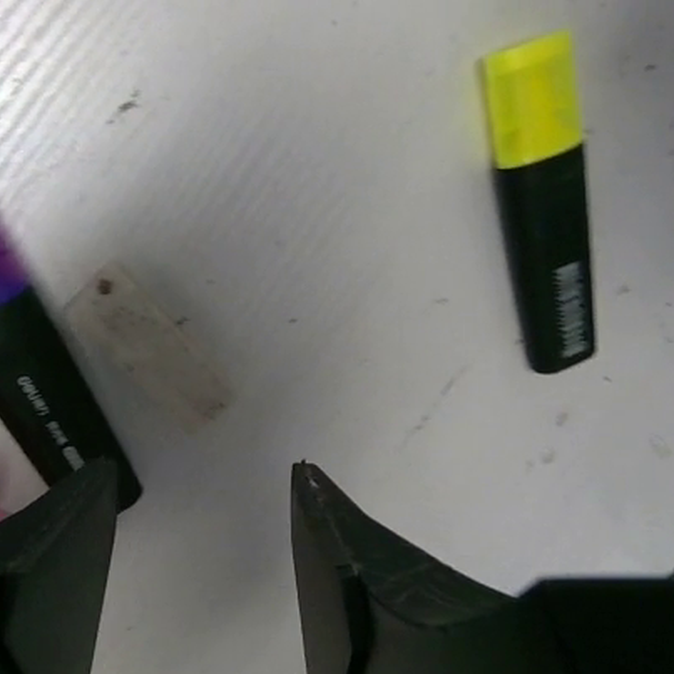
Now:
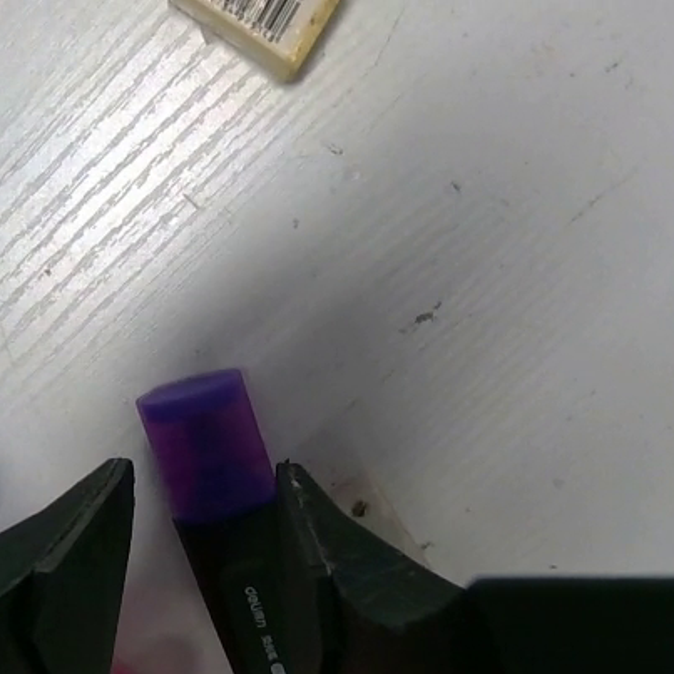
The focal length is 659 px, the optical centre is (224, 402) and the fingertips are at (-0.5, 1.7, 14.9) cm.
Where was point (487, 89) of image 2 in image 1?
out of view
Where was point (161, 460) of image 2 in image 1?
out of view
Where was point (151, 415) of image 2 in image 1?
out of view
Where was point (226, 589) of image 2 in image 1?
[2, 385]
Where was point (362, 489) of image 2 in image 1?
[107, 272]
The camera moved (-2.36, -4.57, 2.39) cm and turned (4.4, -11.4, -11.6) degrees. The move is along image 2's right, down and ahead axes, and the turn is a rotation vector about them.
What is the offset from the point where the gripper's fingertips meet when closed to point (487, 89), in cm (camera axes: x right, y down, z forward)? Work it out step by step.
In image 1: out of view, so can't triangulate
Depth: about 14.5 cm
Right of the camera: about 5.9 cm
Down from the camera: about -7.0 cm
From the fingertips = (right, down, depth) - fingertips = (5.9, -7.0, 14.5) - (-0.5, 1.7, 14.9) = (6.4, -8.7, -0.4) cm
Between the fingers? no
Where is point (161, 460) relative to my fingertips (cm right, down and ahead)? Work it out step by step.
In image 1: out of view, so can't triangulate
Depth: about 15.7 cm
Right of the camera = (x - centre x) * depth / focal length = (161 - 224) * 15.7 / 659 = -1.5 cm
Down from the camera = (y - centre y) * depth / focal length = (460 - 402) * 15.7 / 659 = 1.4 cm
From the fingertips = (right, down, depth) - fingertips = (-1.5, 1.4, 15.7) - (-0.5, 1.7, 14.9) = (-1.0, -0.3, 0.8) cm
Between the fingers? maybe
